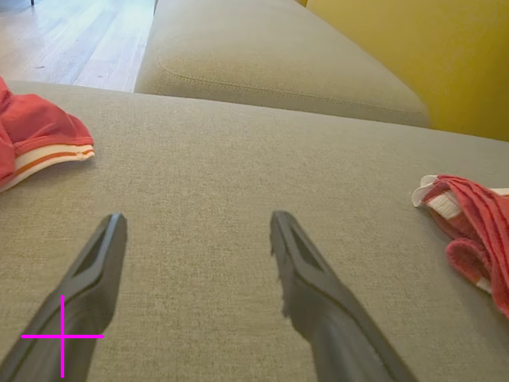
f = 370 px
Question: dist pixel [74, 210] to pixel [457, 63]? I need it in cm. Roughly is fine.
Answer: 79

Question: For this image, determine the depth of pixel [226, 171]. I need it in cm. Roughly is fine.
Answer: 31

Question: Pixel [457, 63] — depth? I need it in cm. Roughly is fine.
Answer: 77

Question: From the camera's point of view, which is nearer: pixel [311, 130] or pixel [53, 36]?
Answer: pixel [311, 130]

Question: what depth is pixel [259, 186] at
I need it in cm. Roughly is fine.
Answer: 30

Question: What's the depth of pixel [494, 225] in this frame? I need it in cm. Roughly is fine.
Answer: 26

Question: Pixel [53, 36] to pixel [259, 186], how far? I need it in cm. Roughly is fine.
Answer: 176

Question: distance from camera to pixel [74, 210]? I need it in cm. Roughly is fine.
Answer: 23

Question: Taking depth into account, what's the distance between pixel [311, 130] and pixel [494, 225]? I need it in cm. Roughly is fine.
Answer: 21

